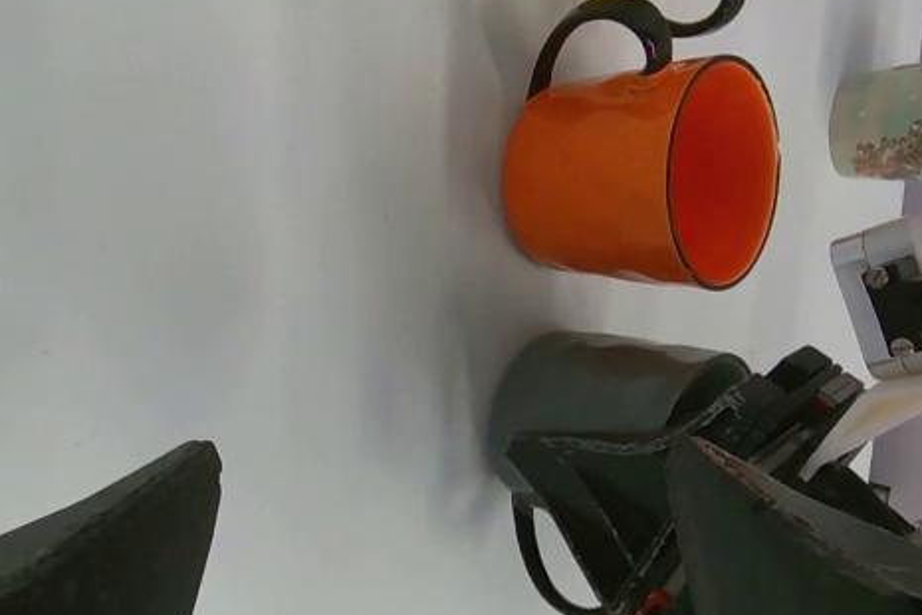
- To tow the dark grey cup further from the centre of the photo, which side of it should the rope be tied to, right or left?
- Right.
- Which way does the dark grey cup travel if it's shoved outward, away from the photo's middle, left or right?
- Right.
